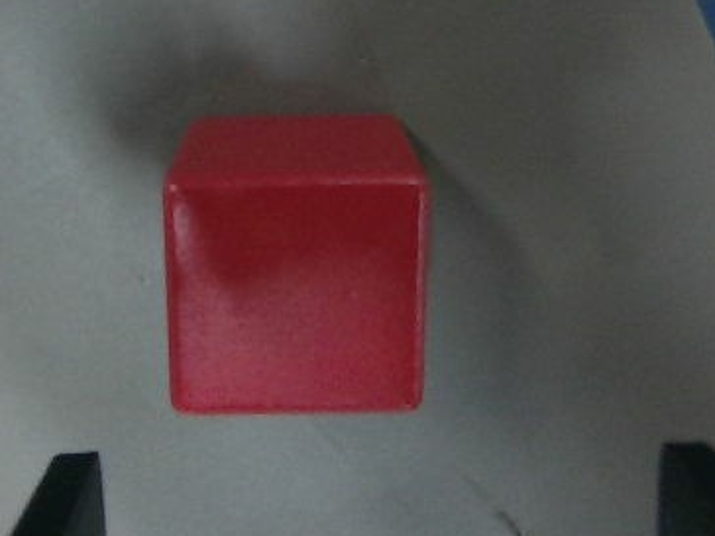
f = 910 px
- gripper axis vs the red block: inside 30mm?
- no
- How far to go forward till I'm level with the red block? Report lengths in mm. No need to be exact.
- around 10mm
